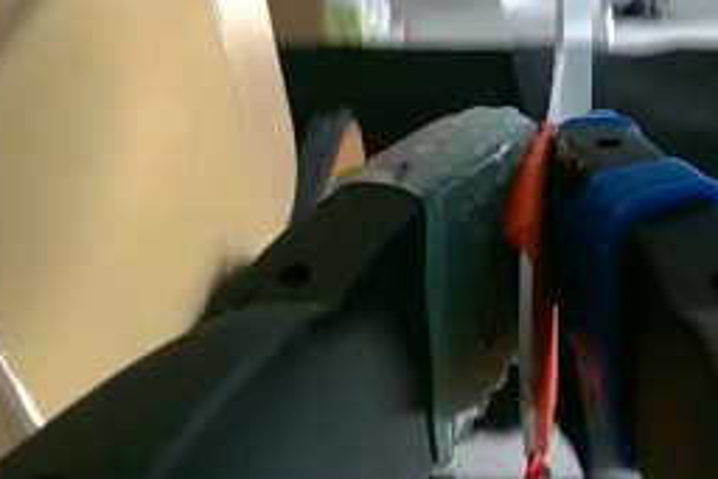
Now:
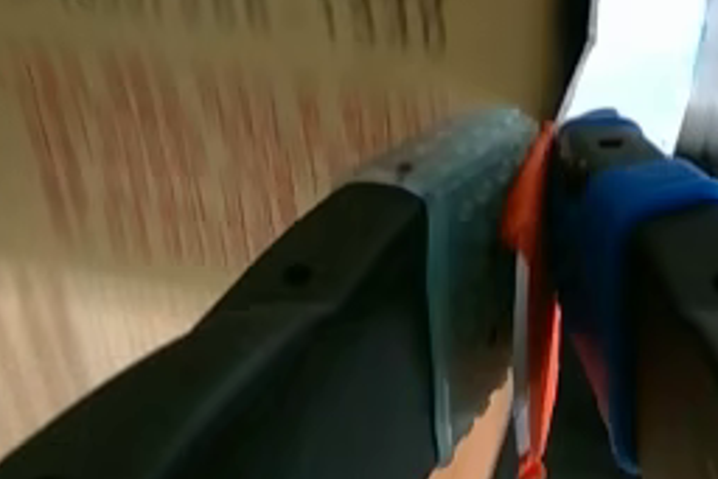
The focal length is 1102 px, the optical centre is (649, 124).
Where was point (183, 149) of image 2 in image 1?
out of view
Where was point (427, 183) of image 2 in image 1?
on the gripper
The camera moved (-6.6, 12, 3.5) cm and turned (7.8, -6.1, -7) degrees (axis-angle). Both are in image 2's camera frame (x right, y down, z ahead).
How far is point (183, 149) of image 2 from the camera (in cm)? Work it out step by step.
In image 1: out of view, so can't triangulate
Depth by eye ~ 16.8 cm
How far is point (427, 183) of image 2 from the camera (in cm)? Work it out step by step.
In image 1: it moves with the camera, so can't triangulate
Depth by eye ~ 9.4 cm
